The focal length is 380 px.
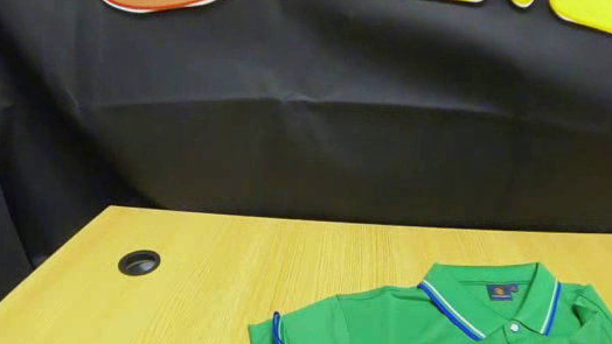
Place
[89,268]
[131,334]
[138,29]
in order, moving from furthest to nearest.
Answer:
[138,29], [89,268], [131,334]

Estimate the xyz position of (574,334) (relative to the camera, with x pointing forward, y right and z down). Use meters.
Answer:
(0.263, 0.268, 0.168)

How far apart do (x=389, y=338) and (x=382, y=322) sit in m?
0.024

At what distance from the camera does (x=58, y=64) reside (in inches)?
17.95

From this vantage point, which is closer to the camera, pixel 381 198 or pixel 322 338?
pixel 322 338

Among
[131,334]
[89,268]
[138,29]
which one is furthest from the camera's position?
[138,29]

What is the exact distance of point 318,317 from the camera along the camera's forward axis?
0.326 meters

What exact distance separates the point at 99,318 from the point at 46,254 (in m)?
0.421

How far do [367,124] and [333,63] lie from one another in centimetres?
9.5

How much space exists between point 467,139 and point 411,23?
0.178m

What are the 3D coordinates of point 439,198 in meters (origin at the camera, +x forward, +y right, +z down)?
(0.480, 0.180, 0.038)

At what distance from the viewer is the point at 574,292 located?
329mm

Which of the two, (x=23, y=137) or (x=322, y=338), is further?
(x=23, y=137)

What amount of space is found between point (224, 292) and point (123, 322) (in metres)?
0.112

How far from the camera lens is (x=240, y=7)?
0.437 m

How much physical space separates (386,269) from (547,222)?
276 mm

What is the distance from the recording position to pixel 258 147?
1.598ft

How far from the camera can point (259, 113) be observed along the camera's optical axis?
1.546 ft

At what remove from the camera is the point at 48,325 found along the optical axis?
10.76 inches

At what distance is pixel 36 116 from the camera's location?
490 millimetres

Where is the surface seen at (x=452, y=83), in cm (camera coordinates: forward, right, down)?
(42.9, 18.2, -12.8)

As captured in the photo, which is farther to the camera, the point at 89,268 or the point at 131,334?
the point at 89,268

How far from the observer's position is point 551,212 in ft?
1.509
